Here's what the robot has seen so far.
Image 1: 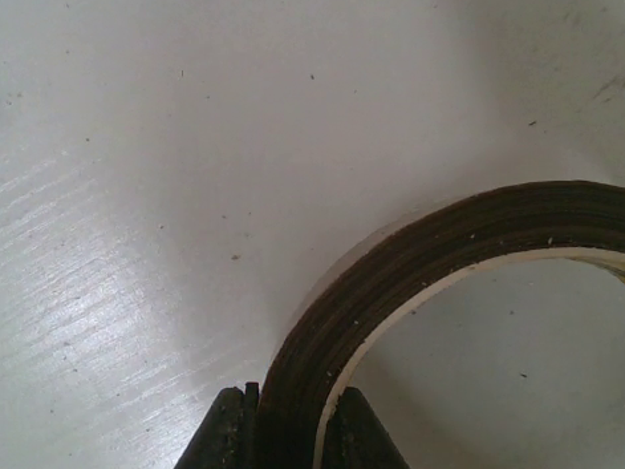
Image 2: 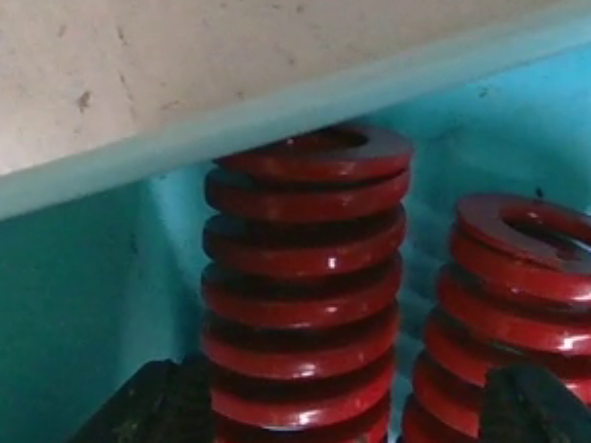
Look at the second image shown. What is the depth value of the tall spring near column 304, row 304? 106 millimeters
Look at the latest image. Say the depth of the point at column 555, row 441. 72 millimeters
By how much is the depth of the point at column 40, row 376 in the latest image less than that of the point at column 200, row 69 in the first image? 27 millimeters
